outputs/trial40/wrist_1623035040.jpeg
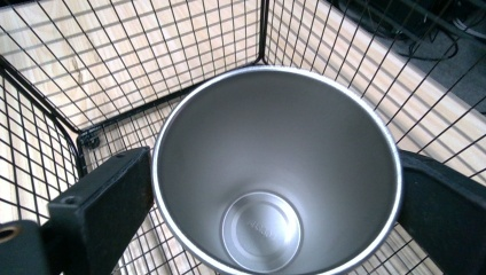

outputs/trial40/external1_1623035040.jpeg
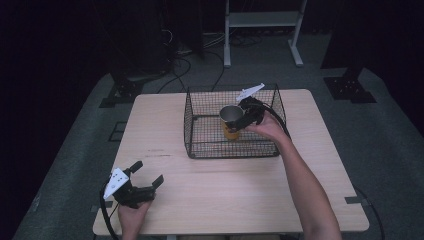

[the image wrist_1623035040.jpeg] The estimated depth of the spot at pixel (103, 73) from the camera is 27.7 cm.
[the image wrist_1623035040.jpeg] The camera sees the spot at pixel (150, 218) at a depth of 19.0 cm.
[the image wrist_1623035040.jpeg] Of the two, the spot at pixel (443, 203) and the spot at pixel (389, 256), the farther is the spot at pixel (389, 256).
